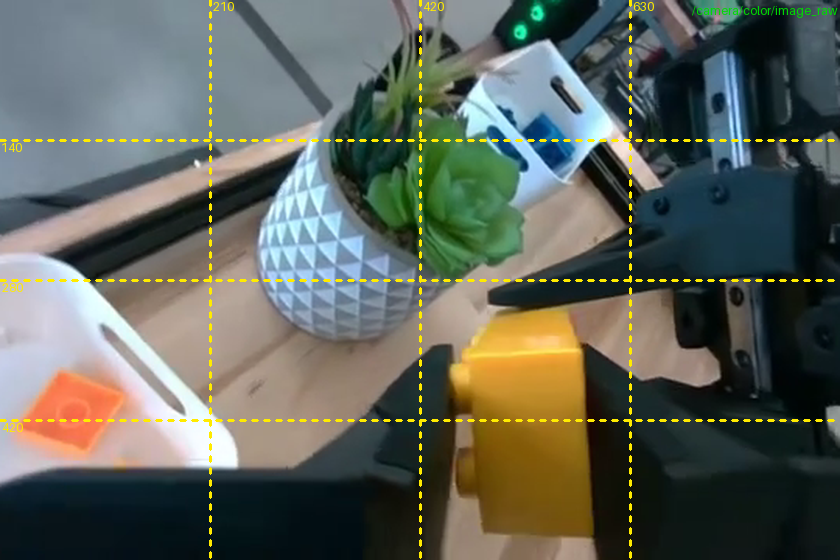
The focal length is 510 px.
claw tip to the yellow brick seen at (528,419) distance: 0.023 metres
